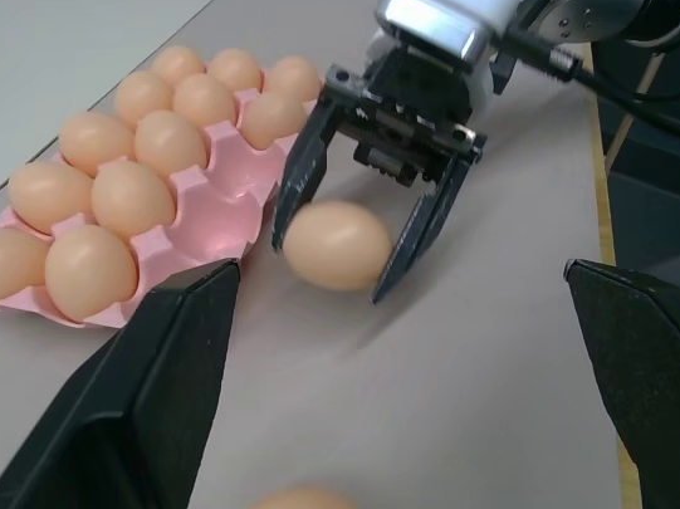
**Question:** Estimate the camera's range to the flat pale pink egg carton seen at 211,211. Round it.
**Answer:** Estimated at 0.27 meters.

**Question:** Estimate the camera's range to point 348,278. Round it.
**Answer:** Estimated at 0.22 meters.

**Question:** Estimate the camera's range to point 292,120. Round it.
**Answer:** Estimated at 0.30 meters.

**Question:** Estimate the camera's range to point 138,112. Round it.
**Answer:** Estimated at 0.31 meters.

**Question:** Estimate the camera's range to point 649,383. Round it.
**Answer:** Estimated at 0.07 meters.

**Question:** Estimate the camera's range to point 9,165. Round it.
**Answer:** Estimated at 0.34 meters.

